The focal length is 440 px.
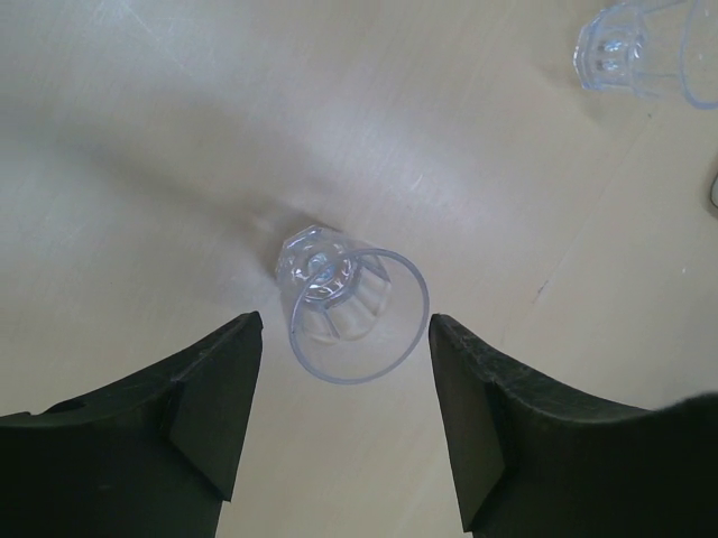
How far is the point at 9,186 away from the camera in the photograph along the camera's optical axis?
18.2cm

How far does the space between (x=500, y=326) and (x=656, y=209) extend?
156 millimetres

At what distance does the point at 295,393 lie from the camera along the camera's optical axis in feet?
0.889

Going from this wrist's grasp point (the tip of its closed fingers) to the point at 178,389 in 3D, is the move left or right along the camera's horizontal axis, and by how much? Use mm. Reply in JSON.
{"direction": "left", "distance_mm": 30}

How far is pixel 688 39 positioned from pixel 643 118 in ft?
0.178

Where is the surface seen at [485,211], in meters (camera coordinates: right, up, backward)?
(0.078, 0.041, -0.276)

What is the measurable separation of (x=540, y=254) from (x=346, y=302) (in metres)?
0.145

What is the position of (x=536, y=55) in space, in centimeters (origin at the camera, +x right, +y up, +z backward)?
(10.1, 12.7, -25.1)

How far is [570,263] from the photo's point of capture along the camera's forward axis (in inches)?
12.66

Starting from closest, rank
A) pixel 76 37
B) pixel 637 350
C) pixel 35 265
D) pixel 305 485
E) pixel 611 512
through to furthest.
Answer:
1. pixel 611 512
2. pixel 76 37
3. pixel 35 265
4. pixel 305 485
5. pixel 637 350

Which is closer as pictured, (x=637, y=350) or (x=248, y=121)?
(x=248, y=121)

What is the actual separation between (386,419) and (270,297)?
0.129 m

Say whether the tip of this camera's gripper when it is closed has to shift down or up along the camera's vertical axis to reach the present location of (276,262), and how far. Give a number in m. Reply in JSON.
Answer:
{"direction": "up", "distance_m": 0.023}

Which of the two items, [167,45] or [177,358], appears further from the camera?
[167,45]

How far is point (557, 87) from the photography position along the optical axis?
265 mm

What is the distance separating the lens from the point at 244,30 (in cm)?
19.4

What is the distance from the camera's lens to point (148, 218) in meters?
0.206

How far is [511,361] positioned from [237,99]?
17.1 centimetres

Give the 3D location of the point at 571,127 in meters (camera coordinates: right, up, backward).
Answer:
(0.134, 0.095, -0.279)

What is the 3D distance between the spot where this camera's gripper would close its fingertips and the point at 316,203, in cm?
10.2

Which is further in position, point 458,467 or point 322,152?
point 322,152

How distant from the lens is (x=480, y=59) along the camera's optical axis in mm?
240

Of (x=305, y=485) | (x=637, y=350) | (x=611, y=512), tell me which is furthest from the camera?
(x=637, y=350)

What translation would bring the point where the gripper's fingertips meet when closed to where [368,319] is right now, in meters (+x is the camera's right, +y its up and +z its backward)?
(0.010, -0.011, -0.122)

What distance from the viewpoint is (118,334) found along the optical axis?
0.219 m

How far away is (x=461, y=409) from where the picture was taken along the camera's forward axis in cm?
10.8

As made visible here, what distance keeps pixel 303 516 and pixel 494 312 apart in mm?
198
